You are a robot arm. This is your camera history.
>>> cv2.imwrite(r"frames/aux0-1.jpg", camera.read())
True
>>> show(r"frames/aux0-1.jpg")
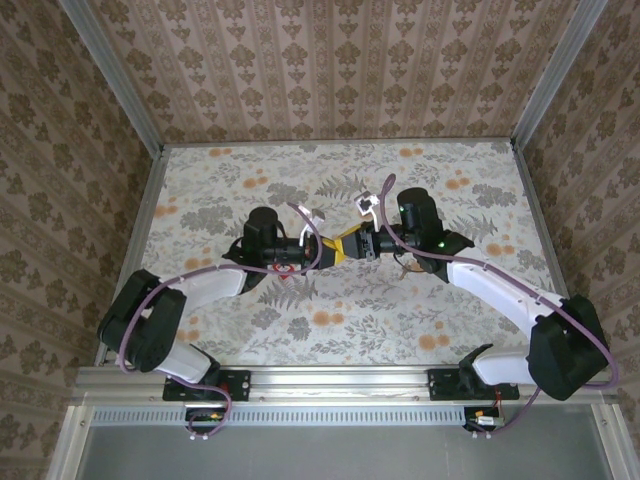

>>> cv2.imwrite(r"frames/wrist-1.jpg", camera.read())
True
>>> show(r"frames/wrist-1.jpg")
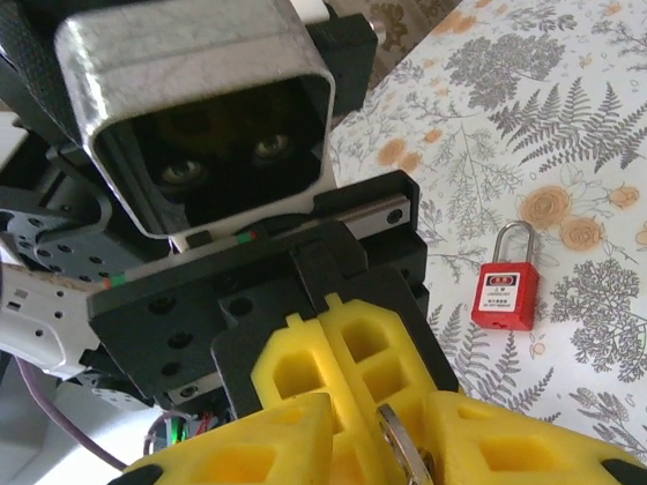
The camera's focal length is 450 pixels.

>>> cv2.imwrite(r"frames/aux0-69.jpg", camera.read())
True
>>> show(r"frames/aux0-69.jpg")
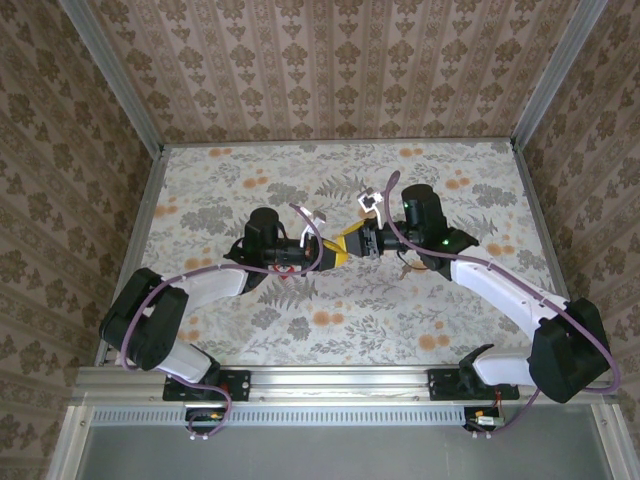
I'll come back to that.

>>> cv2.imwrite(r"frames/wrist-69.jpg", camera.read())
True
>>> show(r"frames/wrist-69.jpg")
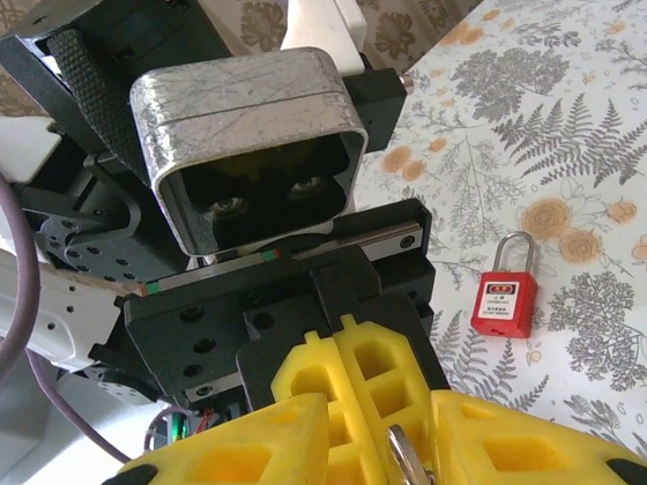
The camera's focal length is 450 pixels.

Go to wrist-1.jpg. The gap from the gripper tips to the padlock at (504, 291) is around 243mm.
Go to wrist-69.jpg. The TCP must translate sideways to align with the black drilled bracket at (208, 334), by 49mm left.
